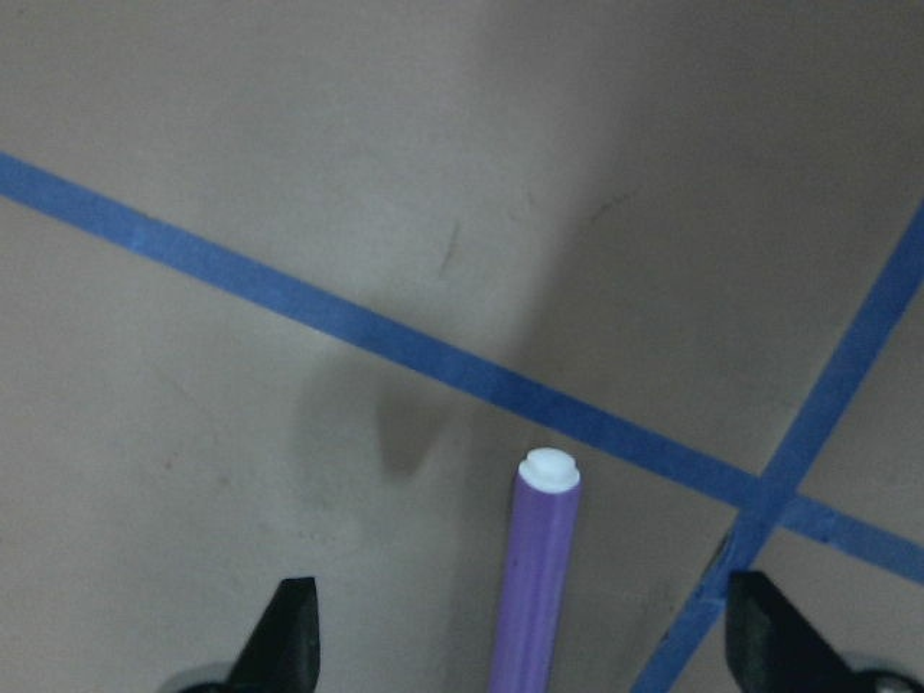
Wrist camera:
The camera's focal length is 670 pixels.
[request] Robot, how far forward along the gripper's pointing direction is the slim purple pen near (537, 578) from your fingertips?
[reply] 12 millimetres
